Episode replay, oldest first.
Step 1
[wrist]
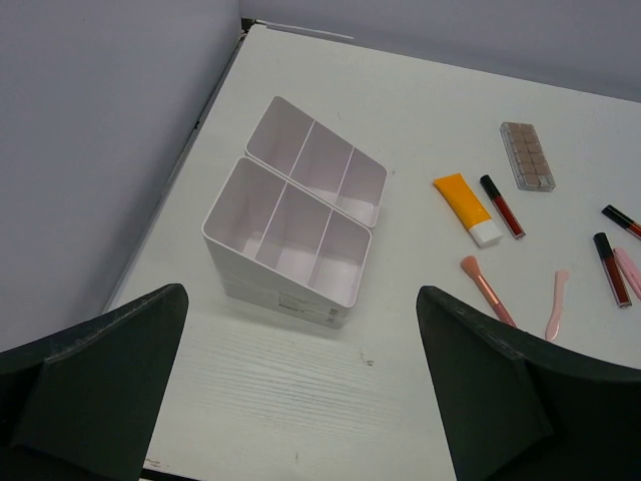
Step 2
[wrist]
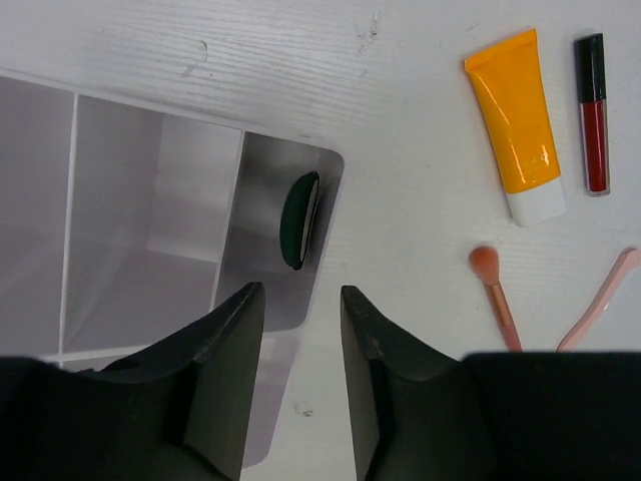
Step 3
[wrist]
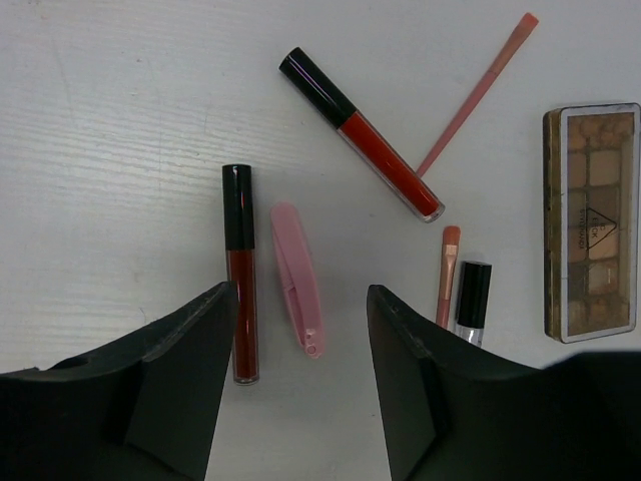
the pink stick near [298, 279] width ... 16 millimetres
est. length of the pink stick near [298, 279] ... 79 millimetres
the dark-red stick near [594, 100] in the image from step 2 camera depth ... 240 millimetres
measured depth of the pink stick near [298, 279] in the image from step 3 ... 190 millimetres
